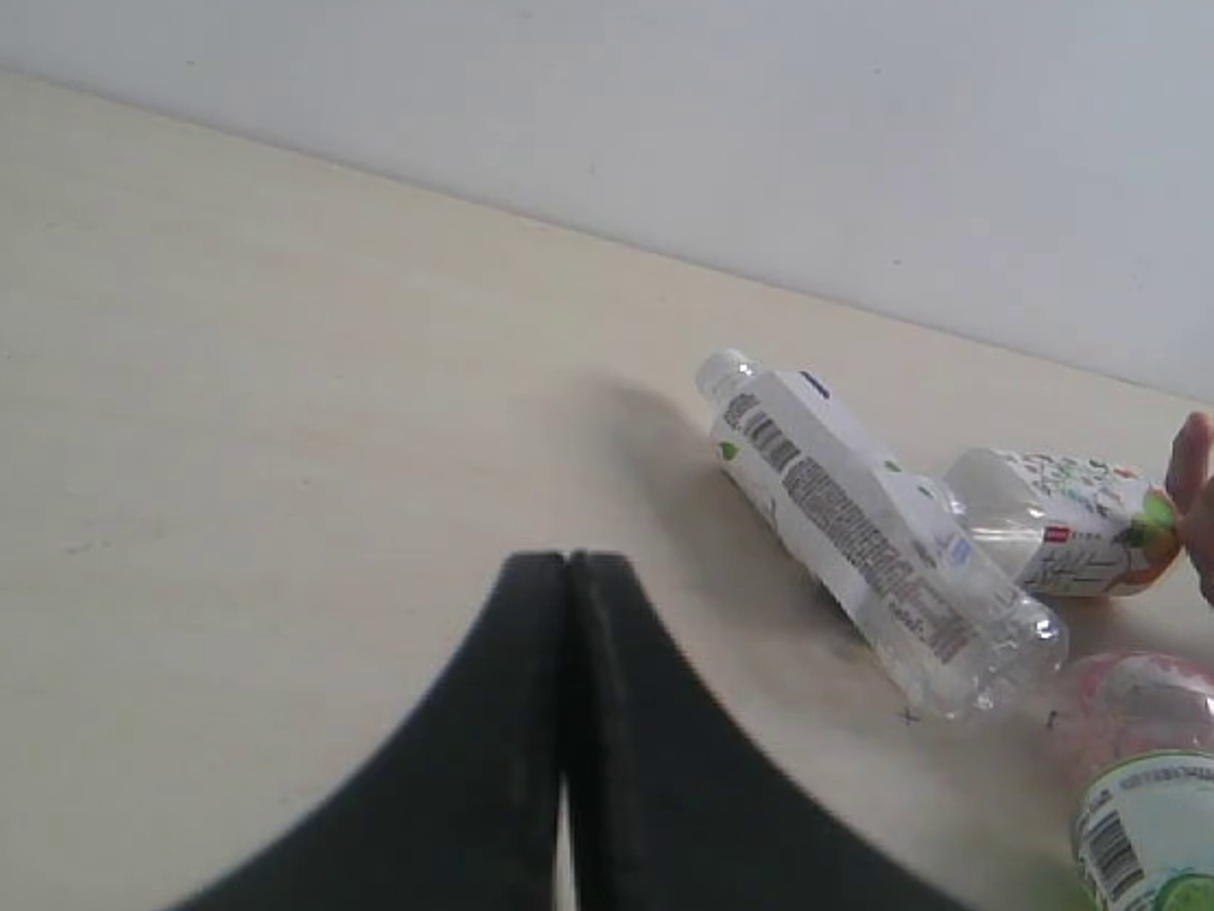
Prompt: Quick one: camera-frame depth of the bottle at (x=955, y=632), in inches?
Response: 16.1

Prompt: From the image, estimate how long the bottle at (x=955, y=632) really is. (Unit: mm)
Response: 223

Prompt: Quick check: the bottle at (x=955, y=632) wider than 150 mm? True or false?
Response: false

